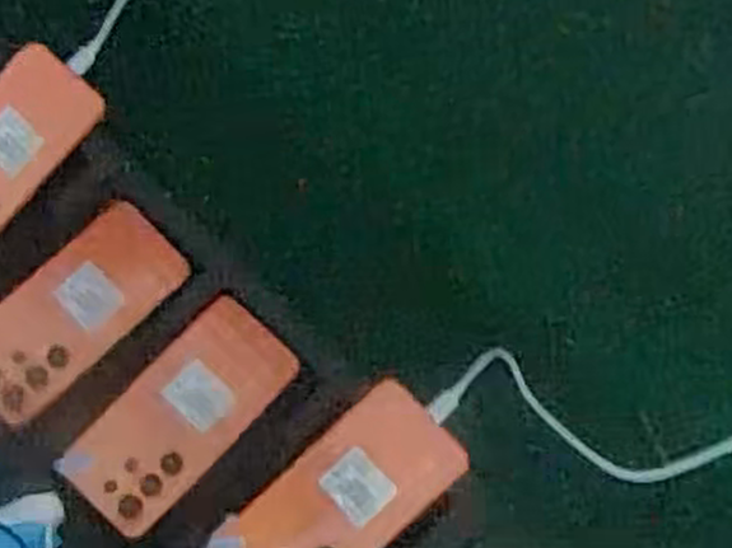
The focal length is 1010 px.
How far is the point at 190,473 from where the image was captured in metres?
0.67

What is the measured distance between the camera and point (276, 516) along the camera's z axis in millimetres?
663

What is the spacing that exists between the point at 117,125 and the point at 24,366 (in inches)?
7.18

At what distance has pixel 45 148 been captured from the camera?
2.306 ft

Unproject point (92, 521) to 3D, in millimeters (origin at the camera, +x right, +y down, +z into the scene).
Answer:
(-183, 167, 655)

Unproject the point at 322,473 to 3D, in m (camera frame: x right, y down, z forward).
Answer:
(-0.028, 0.132, 0.666)

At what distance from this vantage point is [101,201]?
709 millimetres

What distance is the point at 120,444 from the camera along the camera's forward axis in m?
0.67

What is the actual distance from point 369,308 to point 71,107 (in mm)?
253

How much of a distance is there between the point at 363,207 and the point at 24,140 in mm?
244

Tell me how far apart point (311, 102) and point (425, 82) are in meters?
0.08

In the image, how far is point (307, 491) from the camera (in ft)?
2.18

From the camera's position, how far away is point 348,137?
696mm

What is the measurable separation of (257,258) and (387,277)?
0.296 ft

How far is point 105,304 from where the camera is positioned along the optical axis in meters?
0.69

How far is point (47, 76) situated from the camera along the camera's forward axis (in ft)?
2.31

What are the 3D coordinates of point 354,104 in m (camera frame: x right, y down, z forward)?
(-0.009, -0.112, 0.692)

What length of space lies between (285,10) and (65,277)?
23.6cm
